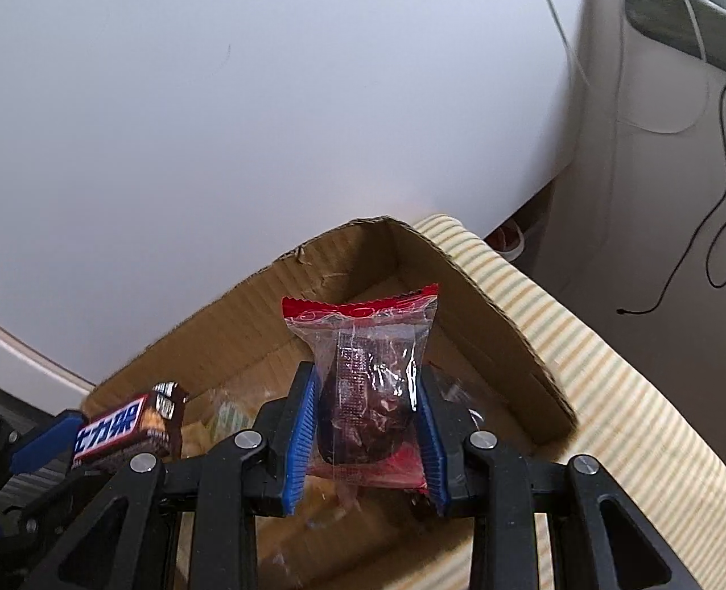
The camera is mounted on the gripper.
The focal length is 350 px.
- Camera distance of the surface at (339, 516) (centimeters)? Just the number.
= 17
- Camera distance of the surface at (394, 88) (centimeters)? Just the number.
= 20
- Camera distance of the surface at (240, 4) (centimeters)? Just the number.
= 12
- Camera distance of the surface at (457, 16) (centimeters)? Just the number.
= 19
- Camera distance of the surface at (350, 313) (centimeters)? Just the number.
= 11
- Camera distance of the surface at (412, 312) (centimeters)? Just the number.
= 12
- What's the depth of the surface at (521, 169) in this frame (centimeters)? Just the number.
= 37
